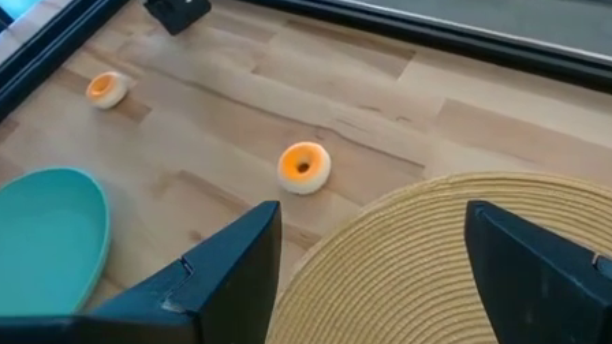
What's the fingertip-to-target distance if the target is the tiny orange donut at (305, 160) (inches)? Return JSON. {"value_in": 11.4}
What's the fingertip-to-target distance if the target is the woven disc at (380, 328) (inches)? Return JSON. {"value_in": 9.2}
